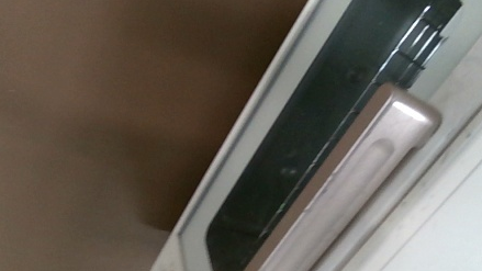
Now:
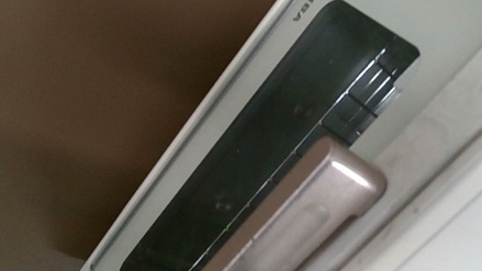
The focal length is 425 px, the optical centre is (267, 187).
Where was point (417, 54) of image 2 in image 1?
[460, 5]
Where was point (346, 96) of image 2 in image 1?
[396, 53]
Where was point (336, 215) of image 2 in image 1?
[401, 147]
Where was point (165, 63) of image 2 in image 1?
[227, 45]
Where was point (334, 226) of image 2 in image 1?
[399, 157]
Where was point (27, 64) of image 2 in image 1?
[114, 60]
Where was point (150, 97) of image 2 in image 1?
[217, 78]
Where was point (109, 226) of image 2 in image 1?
[188, 199]
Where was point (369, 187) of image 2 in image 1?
[426, 121]
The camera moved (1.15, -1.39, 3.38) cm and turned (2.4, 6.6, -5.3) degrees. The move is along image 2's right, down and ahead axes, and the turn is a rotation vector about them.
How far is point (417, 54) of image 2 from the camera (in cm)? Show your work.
Match in image 1: (460, 5)
Lens distortion: small
Without the rotation = (460, 5) rotated by (-2.4, -6.6, 5.3) degrees = (415, 49)
Shift in y = 49 - 54 = -5 px, too small to triangulate
Depth ~ 16.1 cm
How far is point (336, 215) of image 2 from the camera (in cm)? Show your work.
Match in image 1: (401, 147)
Lens distortion: small
Without the rotation = (401, 147) rotated by (-2.4, -6.6, 5.3) degrees = (351, 176)
Shift in y = 176 - 215 = -39 px
Pixels from centre = 176 - 187 = -11 px
Depth = (focal length * move down - pixels from centre * move ahead) / shift = (425 * (-1.39) - (-11) * 3.38) / (-39) = (-590.75 - (-37.18)) / (-39) = -553.57 / (-39) = 14.2 cm
